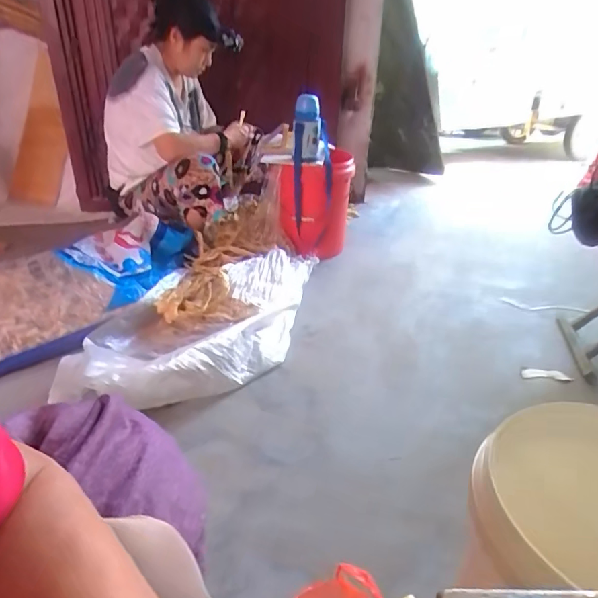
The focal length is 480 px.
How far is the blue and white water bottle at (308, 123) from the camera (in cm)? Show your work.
Edges: (306, 93), (308, 162)
Physical size ≈ 21.8 cm
Size in pixels = sqrt((308 - 306)^2 + (162 - 93)^2) = 69 px
Depth = focal length * physical size / size in pixels = 480 * 21.8 / 69 = 151.7 cm
